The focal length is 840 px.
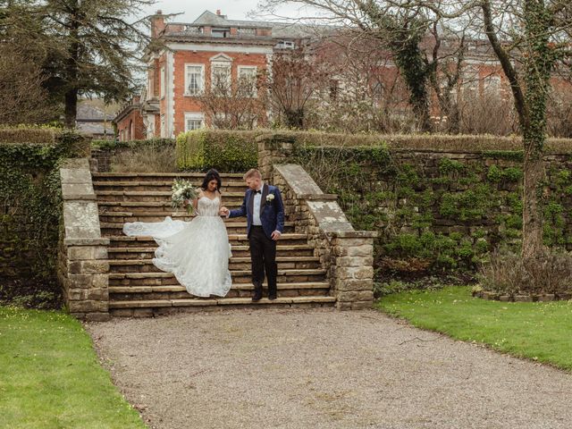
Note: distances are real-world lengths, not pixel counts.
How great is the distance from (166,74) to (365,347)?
1579 inches

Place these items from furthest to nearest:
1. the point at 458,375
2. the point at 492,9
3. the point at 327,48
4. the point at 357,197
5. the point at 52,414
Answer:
the point at 327,48
the point at 357,197
the point at 492,9
the point at 458,375
the point at 52,414

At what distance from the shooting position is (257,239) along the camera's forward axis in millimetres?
12578

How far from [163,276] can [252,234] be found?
1.54m

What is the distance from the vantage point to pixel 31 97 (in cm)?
2781

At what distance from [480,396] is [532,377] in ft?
3.44

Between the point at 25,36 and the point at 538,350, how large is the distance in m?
25.0

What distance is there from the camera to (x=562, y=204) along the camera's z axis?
1830 centimetres

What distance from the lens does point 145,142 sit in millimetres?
31453

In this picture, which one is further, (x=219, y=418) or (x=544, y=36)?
(x=544, y=36)

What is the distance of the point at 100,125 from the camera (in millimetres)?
75000

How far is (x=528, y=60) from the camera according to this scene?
1445 centimetres

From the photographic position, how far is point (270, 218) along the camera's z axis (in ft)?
41.4

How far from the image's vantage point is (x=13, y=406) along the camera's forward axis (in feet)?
22.1

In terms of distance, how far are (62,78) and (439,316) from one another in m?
27.7

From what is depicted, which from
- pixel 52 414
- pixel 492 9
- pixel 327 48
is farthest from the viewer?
pixel 327 48

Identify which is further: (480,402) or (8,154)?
(8,154)

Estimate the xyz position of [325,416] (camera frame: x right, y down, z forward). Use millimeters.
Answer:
(323, 1642, 6785)

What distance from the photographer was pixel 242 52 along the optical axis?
49.5 metres

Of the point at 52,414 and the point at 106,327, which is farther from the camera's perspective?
the point at 106,327

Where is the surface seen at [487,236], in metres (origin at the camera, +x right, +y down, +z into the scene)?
(4.24, 0.46, 17.59)

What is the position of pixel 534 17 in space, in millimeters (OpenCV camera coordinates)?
(4230, -3361, 14266)

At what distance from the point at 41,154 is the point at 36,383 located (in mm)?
8328
